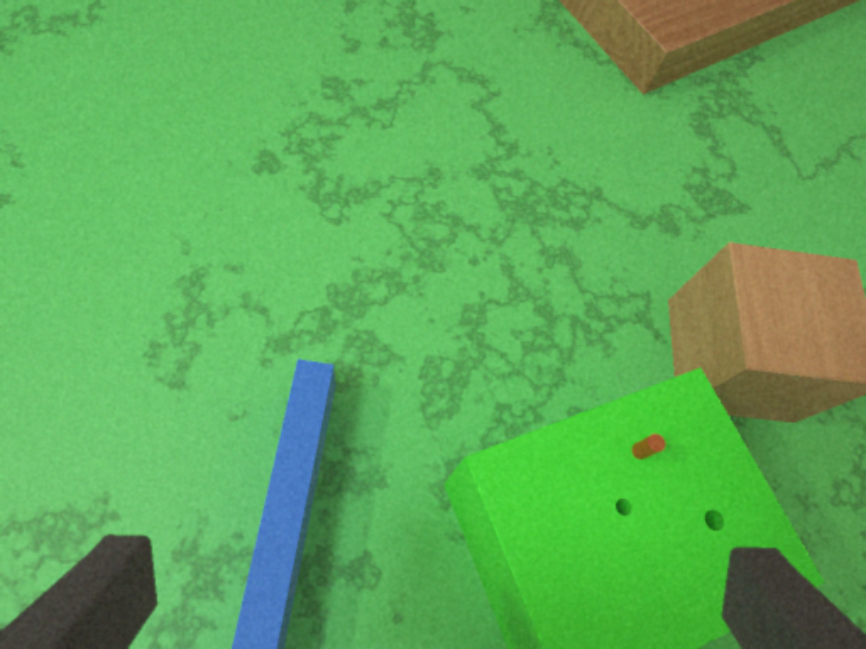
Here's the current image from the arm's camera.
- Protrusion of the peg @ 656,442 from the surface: 0.4 inches
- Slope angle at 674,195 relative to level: 0°
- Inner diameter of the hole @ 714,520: 0.2 inches
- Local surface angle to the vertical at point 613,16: 0°
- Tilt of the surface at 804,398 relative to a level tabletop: 90°
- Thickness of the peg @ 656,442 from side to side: 0.2 inches
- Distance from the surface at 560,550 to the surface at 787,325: 4.2 inches
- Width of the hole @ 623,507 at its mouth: 0.2 inches
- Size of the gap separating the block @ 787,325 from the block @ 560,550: 0.5 inches
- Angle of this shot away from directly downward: 25°
